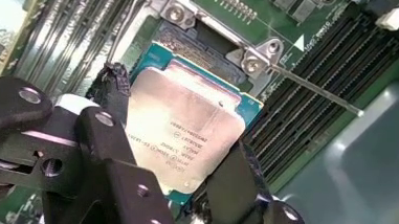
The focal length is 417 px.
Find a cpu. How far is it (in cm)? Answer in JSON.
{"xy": [182, 132], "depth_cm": 15.1}
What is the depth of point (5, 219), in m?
0.278
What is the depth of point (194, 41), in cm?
20.5
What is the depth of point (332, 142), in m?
0.235
